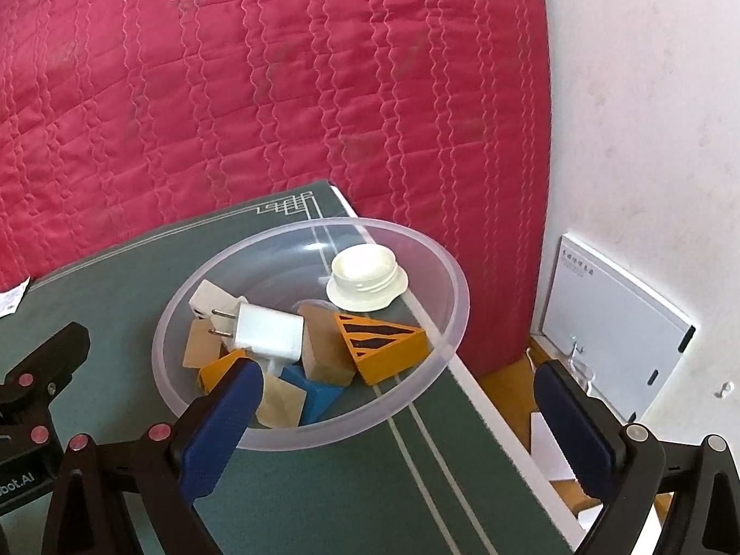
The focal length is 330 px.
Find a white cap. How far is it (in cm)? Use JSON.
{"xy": [366, 277], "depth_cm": 24.7}
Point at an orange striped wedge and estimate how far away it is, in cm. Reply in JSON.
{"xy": [385, 345], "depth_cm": 17.7}
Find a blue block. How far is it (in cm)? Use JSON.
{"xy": [315, 393], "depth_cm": 17.0}
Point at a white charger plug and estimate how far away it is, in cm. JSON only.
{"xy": [266, 331], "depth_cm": 18.5}
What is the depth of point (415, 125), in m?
0.543
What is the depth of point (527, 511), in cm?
11.7
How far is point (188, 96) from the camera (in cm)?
38.5
